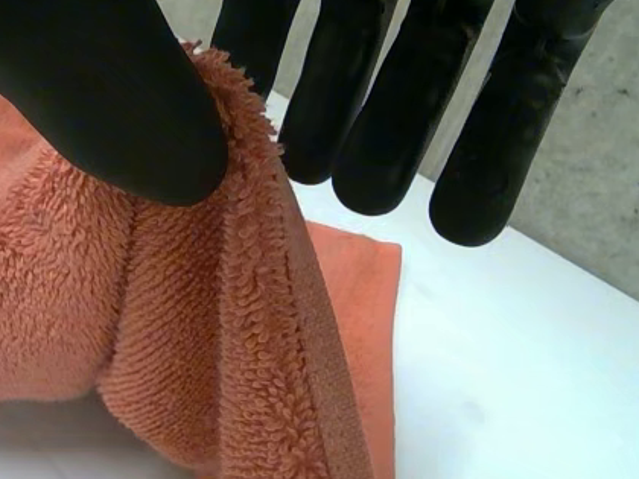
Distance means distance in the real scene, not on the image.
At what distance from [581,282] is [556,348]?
0.517 ft

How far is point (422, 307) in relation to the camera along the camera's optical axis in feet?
1.433

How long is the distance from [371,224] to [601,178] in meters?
0.247

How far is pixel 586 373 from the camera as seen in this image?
1.471ft

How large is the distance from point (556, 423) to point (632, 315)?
239mm

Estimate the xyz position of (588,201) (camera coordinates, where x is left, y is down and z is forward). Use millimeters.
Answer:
(-266, -38, 610)

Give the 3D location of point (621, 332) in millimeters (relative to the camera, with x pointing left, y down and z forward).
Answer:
(-258, 79, 528)

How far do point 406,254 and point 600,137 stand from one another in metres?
0.248

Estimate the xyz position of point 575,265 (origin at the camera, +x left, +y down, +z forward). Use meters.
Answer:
(-0.260, 0.026, 0.624)

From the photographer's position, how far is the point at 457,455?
0.324 meters

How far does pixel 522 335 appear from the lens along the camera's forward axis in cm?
46.0

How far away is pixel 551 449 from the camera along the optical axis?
1.174 feet

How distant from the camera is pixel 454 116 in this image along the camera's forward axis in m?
0.665

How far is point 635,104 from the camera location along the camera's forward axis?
0.571 m

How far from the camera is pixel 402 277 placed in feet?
1.521

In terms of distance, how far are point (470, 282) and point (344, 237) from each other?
11.7 centimetres

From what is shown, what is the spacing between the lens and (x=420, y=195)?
0.636 metres

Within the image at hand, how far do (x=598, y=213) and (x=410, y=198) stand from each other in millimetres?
185
